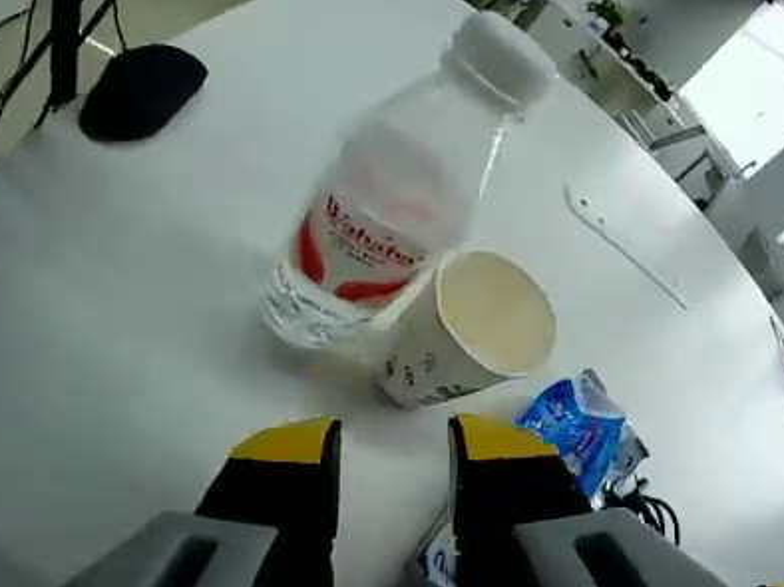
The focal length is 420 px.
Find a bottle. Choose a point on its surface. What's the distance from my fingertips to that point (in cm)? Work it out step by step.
Where the fingertips would meet: at (388, 397), depth ≈ 12.4 cm
Bottle: at (394, 201), depth ≈ 13.0 cm
Ahead = object depth − fingertip depth = 13.0 − 12.4 = 0.6 cm
Right of the fingertips ≈ 0.2 cm
Down from the fingertips ≈ -6.1 cm
Distance = √(ahead² + right² + down²) = √(0.6² + 0.2² + (-6.1)²) = 6.1 cm
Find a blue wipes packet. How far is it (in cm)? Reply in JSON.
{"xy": [576, 416], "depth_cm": 25.1}
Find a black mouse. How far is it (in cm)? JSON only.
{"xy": [148, 82], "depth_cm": 22.8}
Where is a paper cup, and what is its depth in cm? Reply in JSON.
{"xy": [478, 327], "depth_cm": 20.8}
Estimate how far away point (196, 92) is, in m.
0.27
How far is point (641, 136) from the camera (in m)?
2.30
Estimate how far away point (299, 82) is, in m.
0.35
